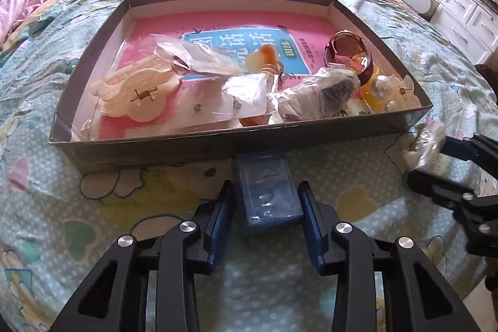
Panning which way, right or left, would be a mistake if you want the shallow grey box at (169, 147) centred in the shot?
right
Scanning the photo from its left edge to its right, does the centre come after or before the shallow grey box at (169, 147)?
after
